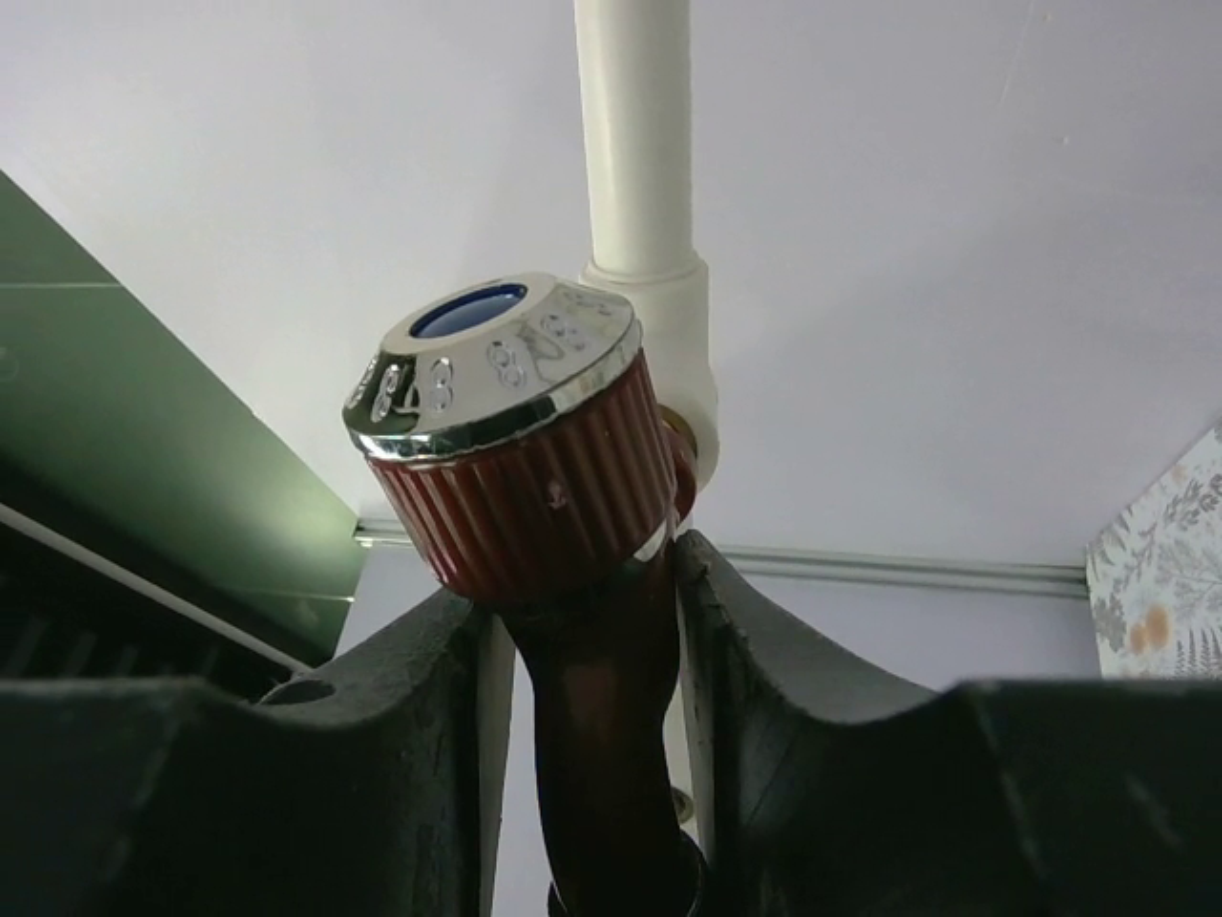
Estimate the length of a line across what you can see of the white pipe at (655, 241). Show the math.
Real size ≈ 2.5 cm
Opposite edges: (592, 245), (691, 239)
Size in pixels = √((691 − 592)² + (245 − 239)²) = 99 px
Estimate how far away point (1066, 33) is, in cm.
35.8
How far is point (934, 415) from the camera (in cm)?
65.2
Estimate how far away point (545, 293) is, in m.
0.098
